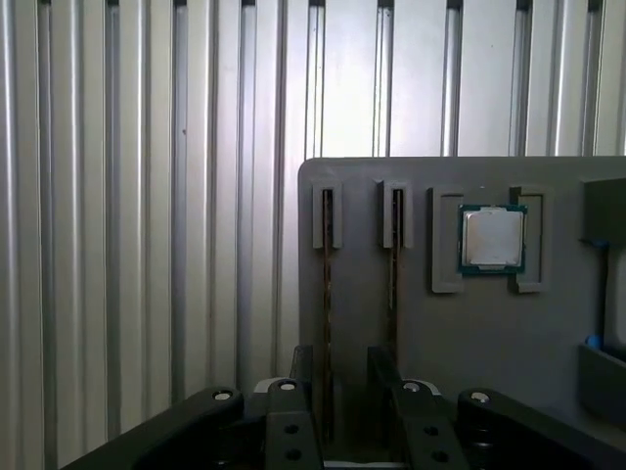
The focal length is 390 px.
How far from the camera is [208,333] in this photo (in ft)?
0.754

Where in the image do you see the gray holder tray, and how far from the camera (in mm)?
(548, 338), 219 mm

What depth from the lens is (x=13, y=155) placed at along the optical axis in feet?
0.741

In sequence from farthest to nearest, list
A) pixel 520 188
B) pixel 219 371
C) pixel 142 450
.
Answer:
pixel 219 371 → pixel 520 188 → pixel 142 450

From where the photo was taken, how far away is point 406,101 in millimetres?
220

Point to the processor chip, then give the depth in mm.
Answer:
(492, 239), 205 mm

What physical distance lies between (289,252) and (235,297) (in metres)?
0.042

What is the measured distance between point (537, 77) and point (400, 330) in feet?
0.536

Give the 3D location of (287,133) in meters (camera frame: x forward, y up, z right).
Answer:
(0.222, 0.060, -0.015)

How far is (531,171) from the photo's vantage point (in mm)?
214

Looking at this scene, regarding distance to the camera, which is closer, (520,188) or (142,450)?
(142,450)

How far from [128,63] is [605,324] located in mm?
308

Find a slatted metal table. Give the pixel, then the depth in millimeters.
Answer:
(147, 195), 226 millimeters

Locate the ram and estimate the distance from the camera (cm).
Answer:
[328, 257], 21.2 cm

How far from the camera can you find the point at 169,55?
22.2cm

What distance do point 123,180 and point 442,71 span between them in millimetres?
195

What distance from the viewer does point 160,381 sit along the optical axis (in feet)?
0.759

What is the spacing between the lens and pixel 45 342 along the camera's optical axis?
23.2cm

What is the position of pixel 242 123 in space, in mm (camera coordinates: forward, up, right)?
(223, 66, -41)

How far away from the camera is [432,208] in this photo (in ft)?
0.679

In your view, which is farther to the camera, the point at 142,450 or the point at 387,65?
the point at 387,65
